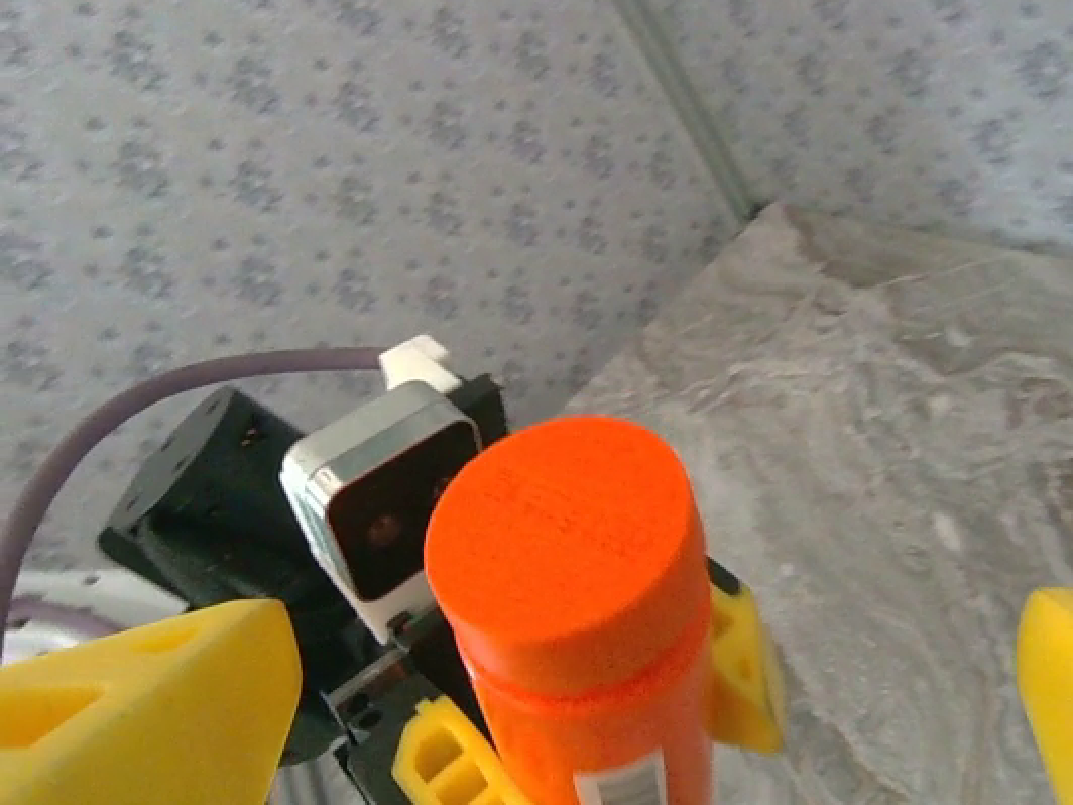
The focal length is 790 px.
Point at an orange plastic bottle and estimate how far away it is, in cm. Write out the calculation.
Pixel: (567, 569)
Edge pixels: (450, 622), (708, 615)
Size in the image = sqrt((708 - 450)^2 + (622 - 615)^2) = 258 px
True size: about 4.8 cm
Depth = focal length * true size / size in the image = 790 * 4.8 / 258 = 14.7 cm
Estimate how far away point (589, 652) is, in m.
0.130
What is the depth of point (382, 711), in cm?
19.2
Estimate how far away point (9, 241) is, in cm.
61.8
